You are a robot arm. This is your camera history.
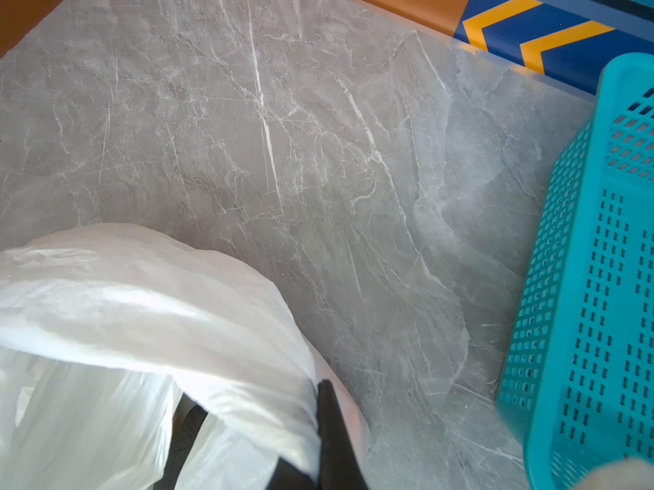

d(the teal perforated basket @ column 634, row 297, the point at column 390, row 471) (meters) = 0.299
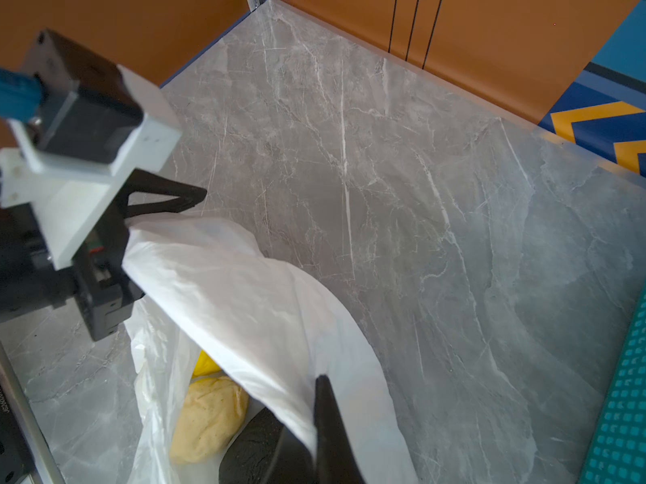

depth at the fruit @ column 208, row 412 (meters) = 0.258
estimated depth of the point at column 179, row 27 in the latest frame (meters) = 0.511
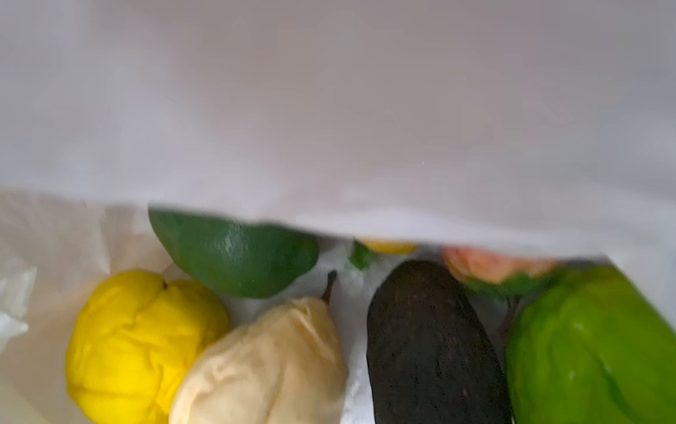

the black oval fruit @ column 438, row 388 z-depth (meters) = 0.134
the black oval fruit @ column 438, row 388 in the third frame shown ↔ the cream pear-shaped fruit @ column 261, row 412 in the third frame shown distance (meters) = 0.062
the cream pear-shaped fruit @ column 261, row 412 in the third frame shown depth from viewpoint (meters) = 0.137
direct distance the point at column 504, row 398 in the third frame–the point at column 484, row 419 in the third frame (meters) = 0.011
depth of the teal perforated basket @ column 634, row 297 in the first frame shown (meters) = 0.296
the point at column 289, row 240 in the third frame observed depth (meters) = 0.164
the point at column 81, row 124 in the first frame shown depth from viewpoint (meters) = 0.365
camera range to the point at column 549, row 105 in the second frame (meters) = 0.402
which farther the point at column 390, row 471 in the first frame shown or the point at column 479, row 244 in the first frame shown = point at column 479, row 244 in the first frame shown
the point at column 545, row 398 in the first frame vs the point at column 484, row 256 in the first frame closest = point at column 545, row 398 in the first frame
